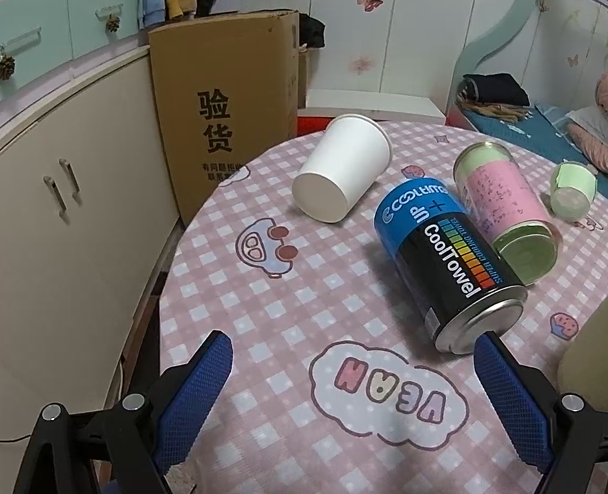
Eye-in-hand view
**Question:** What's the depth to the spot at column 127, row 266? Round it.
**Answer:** Somewhere near 91 centimetres.

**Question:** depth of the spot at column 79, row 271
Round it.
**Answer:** I'd say 67 centimetres.

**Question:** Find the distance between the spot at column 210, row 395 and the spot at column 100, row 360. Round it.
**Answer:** It's about 88 centimetres.

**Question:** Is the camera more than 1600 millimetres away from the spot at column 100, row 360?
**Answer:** nope

